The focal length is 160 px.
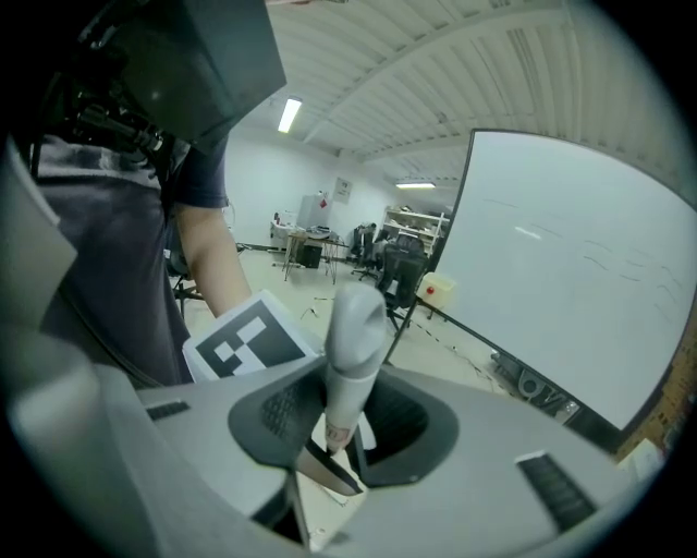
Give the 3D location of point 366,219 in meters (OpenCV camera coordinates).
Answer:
(0.592, -1.635, 4.679)

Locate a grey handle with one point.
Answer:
[351, 339]

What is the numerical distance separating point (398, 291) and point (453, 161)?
9.527 ft

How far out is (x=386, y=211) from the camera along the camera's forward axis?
488.1cm

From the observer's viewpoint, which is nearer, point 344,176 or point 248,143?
point 248,143

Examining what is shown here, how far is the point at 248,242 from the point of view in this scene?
3.59 metres

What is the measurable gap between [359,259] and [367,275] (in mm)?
437

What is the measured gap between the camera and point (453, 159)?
2412mm

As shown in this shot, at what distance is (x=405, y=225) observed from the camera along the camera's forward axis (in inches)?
183.76

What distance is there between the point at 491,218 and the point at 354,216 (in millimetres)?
4239

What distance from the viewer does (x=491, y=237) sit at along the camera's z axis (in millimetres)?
512

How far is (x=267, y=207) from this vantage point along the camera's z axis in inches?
137.91

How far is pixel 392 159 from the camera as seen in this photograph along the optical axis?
10.954 ft

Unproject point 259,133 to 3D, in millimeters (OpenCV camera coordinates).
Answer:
(-1962, -3204, 2756)

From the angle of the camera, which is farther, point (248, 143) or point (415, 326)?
point (248, 143)

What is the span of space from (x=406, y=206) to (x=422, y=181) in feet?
4.56

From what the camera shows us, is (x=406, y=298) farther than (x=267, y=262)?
No

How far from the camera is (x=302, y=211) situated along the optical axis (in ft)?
12.44
